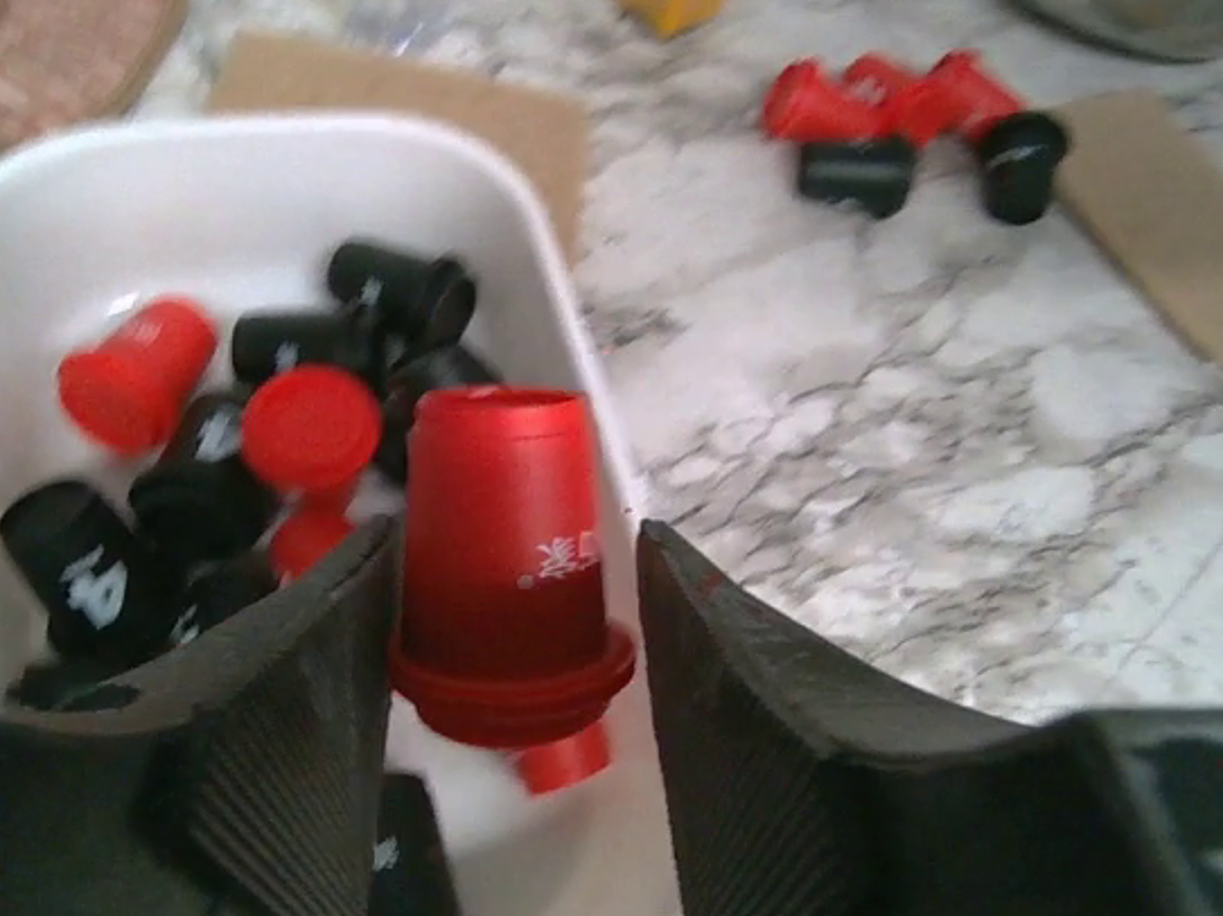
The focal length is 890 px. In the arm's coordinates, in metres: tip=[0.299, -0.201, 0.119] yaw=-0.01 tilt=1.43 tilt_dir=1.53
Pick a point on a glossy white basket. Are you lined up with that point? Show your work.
Glossy white basket: pixel (226, 210)
Where the gripper would land if lowered vertically: (492, 535)
Error right in the picture ≈ -0.076 m
Error up in the picture ≈ 0.141 m
Picture right, in the arm's axes = (cos(yaw), sin(yaw)) = (cos(-0.01), sin(-0.01)) = (1.000, -0.010)
Picture up, in the arm's axes = (-sin(yaw), cos(yaw)) = (0.010, 1.000)
Move = error right × picture right + error up × picture up = -0.076 × (1.000, -0.010) + 0.141 × (0.010, 1.000) = (-0.075, 0.142) m
Goal = tip + move = (0.299, -0.201) + (-0.075, 0.142) = (0.224, -0.059) m
Length of the move = √((-0.075)² + 0.142²) = 0.161 m
Lined up (within 0.02 m)? 0.161 ≥ 0.02, so no
